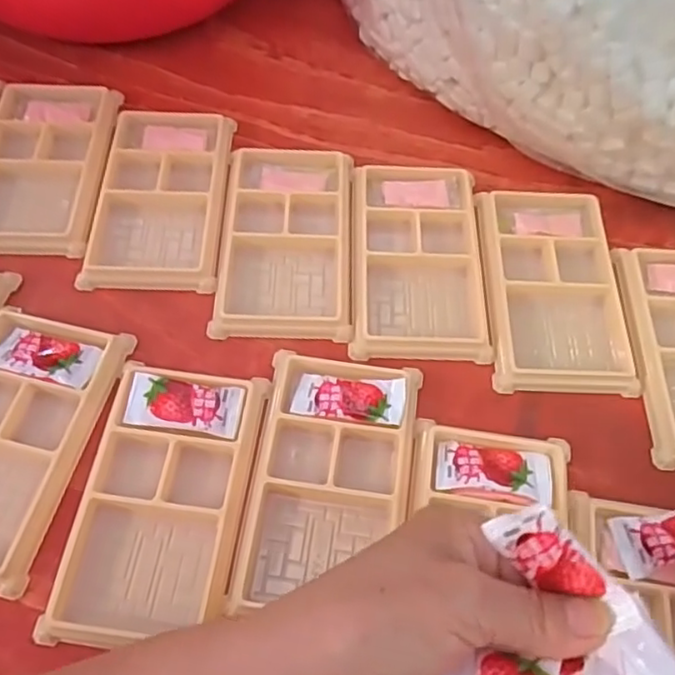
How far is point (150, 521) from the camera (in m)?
0.302
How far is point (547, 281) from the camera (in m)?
0.371
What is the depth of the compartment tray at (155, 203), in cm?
40.0
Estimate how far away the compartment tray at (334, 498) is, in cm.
31.8
